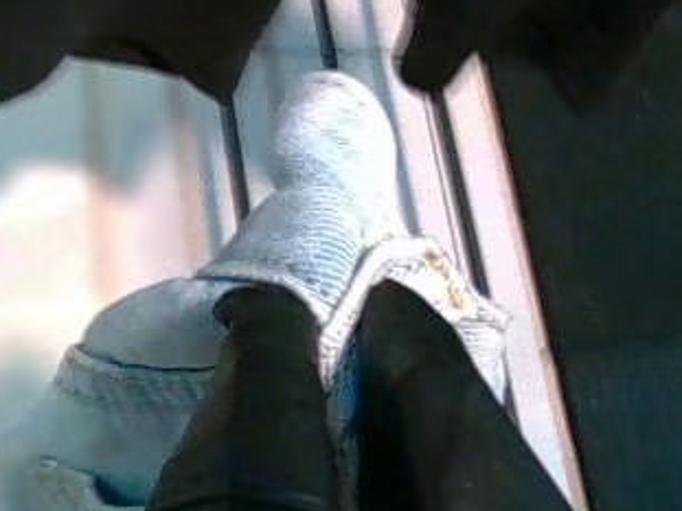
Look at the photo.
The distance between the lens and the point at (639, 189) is 98 centimetres.
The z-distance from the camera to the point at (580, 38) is 54 centimetres.
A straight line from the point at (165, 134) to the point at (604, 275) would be 47 centimetres long.
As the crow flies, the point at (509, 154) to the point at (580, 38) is 41 centimetres.
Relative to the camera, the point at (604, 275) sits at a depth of 95 centimetres.
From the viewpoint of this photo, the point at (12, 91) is 49 centimetres away.
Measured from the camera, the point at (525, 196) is 94 centimetres away.
